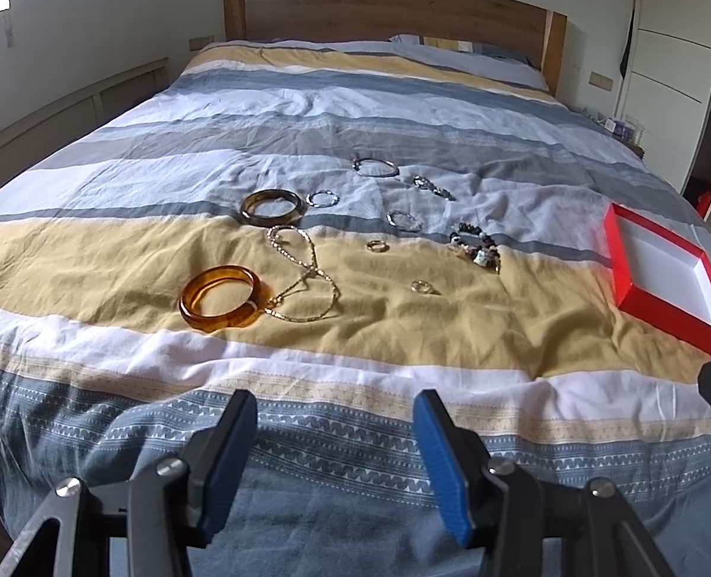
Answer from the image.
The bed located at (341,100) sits 854 mm from the camera.
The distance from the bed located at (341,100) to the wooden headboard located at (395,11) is 1146 mm.
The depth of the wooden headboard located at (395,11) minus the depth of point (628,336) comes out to 1159 mm.
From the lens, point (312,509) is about 179 mm away.
